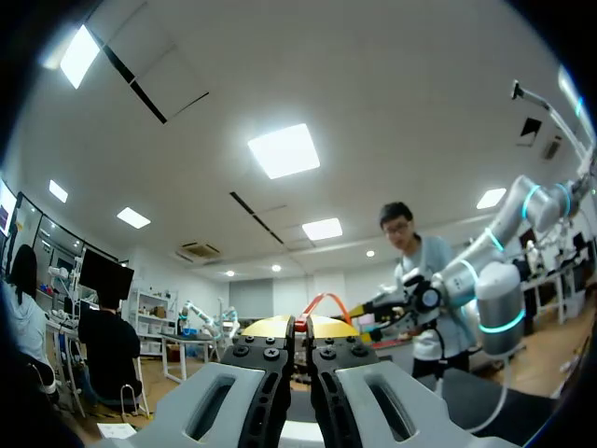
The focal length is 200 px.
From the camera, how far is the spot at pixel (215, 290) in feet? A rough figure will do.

18 ft.

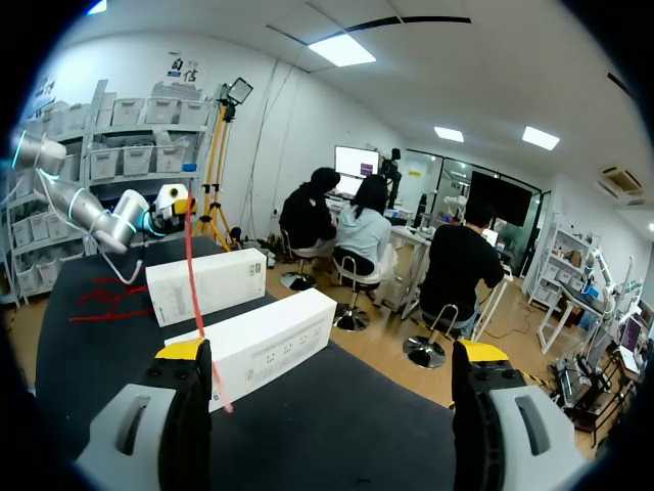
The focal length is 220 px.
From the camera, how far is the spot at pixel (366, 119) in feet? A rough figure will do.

12 ft.

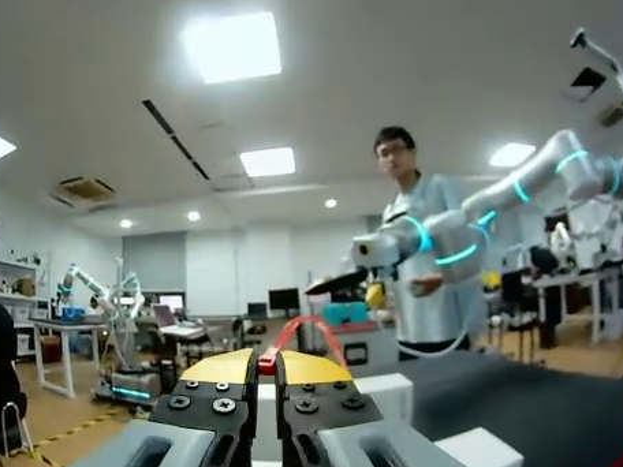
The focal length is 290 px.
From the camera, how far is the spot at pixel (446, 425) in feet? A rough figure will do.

1 ft.

